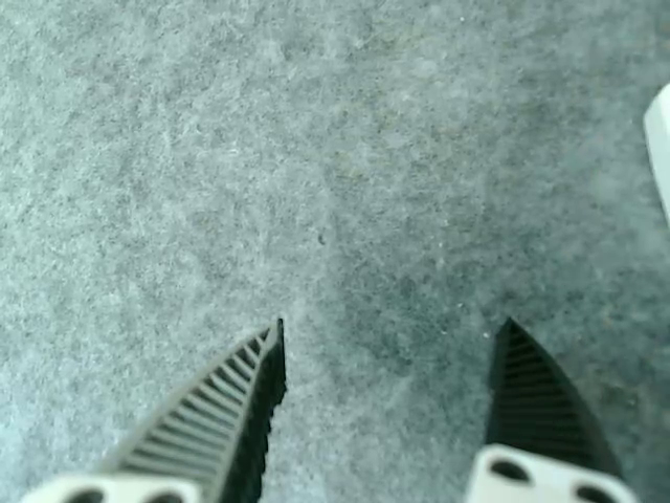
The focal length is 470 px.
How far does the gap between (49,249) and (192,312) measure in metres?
0.079

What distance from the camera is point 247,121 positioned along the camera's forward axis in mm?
179

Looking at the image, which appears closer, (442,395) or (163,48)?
(442,395)

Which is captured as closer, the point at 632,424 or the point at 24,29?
the point at 632,424

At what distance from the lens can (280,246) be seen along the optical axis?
166mm

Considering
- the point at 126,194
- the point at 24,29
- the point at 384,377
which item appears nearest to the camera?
the point at 384,377

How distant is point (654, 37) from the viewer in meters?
0.134

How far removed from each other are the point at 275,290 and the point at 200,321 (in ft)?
0.107

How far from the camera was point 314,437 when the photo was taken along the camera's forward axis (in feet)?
0.492

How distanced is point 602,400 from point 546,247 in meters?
0.043

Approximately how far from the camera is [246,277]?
0.169m

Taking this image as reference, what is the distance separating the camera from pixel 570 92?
0.140 m

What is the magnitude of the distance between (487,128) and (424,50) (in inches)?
1.39

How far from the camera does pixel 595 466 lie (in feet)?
0.254

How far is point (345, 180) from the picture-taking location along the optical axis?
160 millimetres

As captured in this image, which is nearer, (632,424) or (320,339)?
(632,424)

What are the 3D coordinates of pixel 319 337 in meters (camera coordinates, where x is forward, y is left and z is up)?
(0.155, 0.005, -0.028)

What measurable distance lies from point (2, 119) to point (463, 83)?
0.717 feet

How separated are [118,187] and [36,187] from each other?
0.160ft

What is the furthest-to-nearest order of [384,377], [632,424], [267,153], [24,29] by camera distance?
[24,29] → [267,153] → [384,377] → [632,424]

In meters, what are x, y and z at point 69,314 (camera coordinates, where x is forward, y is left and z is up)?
(0.196, 0.109, -0.026)

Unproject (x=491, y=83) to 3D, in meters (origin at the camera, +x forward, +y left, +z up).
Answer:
(0.148, -0.049, 0.053)

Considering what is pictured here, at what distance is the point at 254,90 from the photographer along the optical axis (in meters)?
0.180
